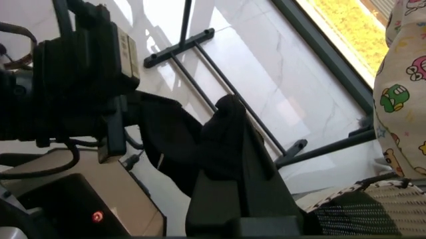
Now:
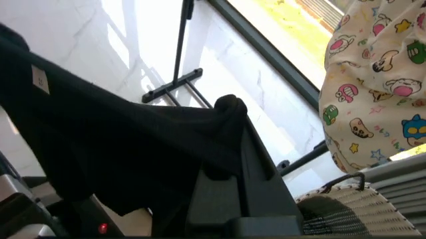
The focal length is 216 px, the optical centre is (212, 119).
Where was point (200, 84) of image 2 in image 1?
[211, 48]
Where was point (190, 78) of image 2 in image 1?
[199, 39]
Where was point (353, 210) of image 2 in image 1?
[381, 203]
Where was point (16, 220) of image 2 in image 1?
out of view
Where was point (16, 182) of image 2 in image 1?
out of view
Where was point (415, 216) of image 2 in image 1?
out of view
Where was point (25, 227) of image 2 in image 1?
out of view
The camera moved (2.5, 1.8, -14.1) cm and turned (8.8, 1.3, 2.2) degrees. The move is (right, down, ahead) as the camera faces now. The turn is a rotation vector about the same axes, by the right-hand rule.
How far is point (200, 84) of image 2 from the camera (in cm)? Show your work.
In image 1: (211, 48)
Lens distortion: small
Without the rotation = (211, 48) rotated by (-8.8, -1.3, -2.2) degrees = (204, 83)
Parallax in x = 204 - 200 = 4 px, too small to triangulate
Depth ≈ 120.6 cm
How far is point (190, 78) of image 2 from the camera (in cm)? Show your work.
In image 1: (199, 39)
Lens distortion: small
Without the rotation = (199, 39) rotated by (-8.8, -1.3, -2.2) degrees = (192, 75)
Parallax in y = 75 - 78 = -3 px, too small to triangulate
Depth ≈ 119.4 cm
